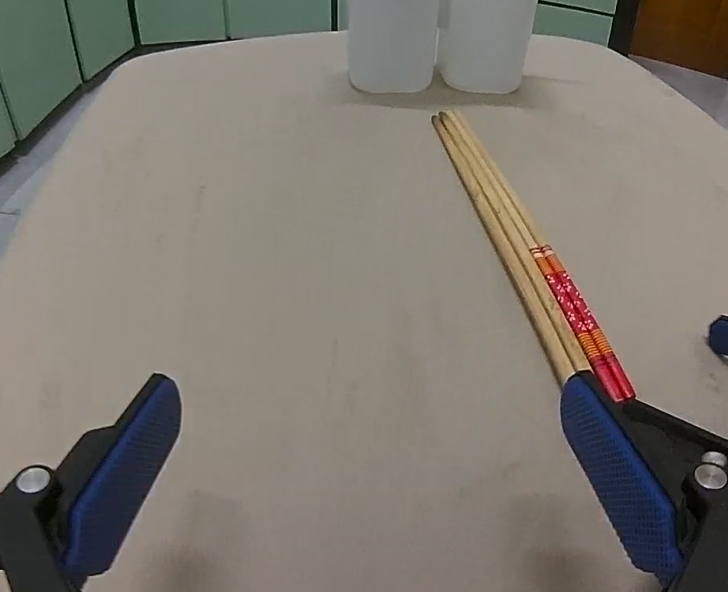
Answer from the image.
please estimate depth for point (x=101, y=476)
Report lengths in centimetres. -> 7.5 centimetres
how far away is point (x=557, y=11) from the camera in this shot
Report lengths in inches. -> 58.5 inches
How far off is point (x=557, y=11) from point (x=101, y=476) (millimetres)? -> 1946 millimetres
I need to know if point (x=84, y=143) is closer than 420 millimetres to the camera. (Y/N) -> Y
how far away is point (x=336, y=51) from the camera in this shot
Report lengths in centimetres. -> 40.7 centimetres
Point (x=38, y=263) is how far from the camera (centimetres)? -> 21.3 centimetres
